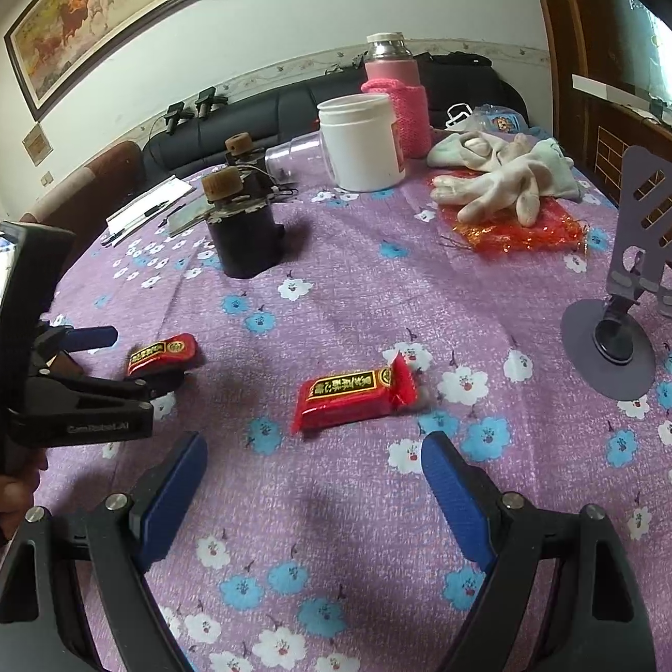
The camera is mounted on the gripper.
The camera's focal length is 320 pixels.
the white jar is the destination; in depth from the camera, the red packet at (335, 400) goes farther
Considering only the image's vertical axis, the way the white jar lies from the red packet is up.
